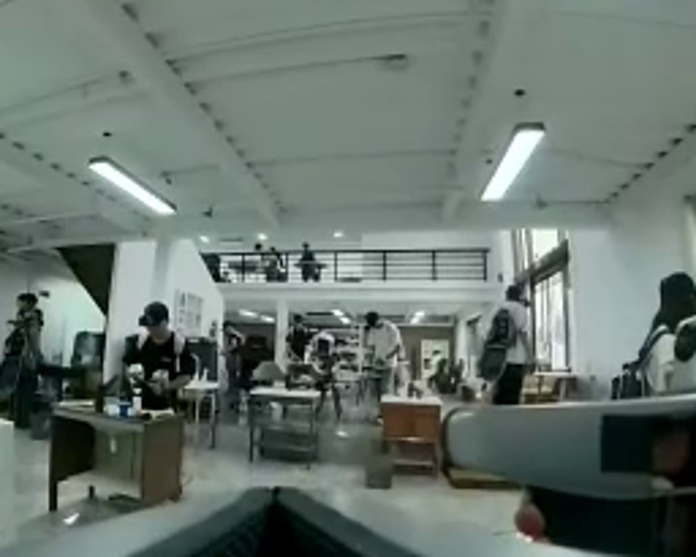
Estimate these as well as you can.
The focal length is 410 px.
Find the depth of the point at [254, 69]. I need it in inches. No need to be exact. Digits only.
89
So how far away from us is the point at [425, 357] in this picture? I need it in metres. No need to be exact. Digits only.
5.28
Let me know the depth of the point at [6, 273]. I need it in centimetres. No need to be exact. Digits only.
450
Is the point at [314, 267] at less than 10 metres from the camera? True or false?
true
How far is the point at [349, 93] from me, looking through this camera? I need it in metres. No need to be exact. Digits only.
2.57
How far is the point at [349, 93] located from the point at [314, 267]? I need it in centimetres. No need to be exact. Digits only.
286
